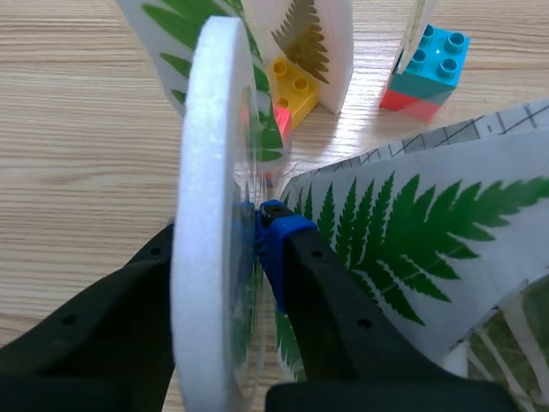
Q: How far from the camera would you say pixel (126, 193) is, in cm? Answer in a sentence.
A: In this image, the depth of pixel (126, 193) is roughly 21.0 centimeters.
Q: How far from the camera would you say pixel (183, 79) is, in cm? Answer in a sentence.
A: In this image, the depth of pixel (183, 79) is roughly 13.0 centimeters.
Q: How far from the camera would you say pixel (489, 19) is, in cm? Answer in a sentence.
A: In this image, the depth of pixel (489, 19) is roughly 22.8 centimeters.
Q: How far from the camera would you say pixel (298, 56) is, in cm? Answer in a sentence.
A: In this image, the depth of pixel (298, 56) is roughly 18.7 centimeters.
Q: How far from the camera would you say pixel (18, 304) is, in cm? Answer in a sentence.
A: In this image, the depth of pixel (18, 304) is roughly 19.7 centimeters.
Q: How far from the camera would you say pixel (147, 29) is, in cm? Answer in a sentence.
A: In this image, the depth of pixel (147, 29) is roughly 10.7 centimeters.
